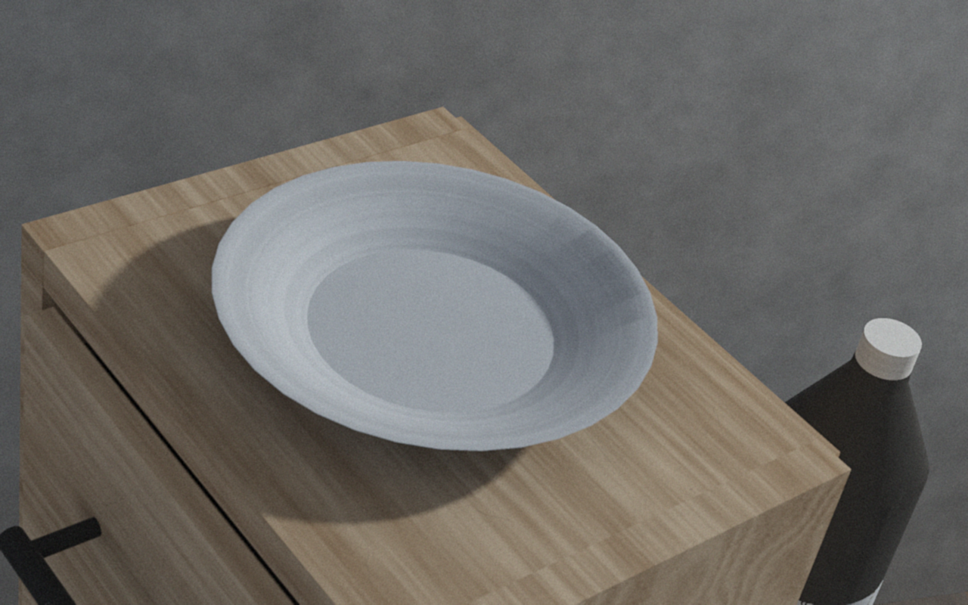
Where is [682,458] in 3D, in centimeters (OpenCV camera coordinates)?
(7.1, 5.6, 65.6)

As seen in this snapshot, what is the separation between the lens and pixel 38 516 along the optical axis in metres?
0.740

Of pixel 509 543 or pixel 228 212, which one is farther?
pixel 228 212

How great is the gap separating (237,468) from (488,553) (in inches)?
3.49

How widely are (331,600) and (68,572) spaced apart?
0.629 feet

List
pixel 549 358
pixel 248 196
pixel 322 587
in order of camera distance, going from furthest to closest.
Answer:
1. pixel 248 196
2. pixel 549 358
3. pixel 322 587

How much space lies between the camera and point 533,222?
28.52 inches

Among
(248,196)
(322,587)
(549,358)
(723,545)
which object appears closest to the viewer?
(322,587)

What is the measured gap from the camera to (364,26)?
1.135m

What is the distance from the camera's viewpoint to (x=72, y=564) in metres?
0.723

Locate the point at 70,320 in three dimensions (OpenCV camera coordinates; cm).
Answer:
(-15.4, 0.7, 68.5)

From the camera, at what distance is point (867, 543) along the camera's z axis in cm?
97.5

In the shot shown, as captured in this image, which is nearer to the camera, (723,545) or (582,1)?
(723,545)

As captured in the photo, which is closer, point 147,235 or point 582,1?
point 147,235

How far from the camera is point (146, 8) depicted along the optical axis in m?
1.081

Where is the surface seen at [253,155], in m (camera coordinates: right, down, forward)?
(-0.147, -0.094, 1.173)

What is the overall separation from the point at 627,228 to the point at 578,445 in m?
0.674

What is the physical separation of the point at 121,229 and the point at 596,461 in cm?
20.5

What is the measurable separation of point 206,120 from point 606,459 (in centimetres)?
56.6

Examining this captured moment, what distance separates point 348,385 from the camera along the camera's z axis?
2.129 feet

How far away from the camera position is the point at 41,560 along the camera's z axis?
2.193ft

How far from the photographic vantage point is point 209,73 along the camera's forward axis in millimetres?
1123

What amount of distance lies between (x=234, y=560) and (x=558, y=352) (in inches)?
5.80
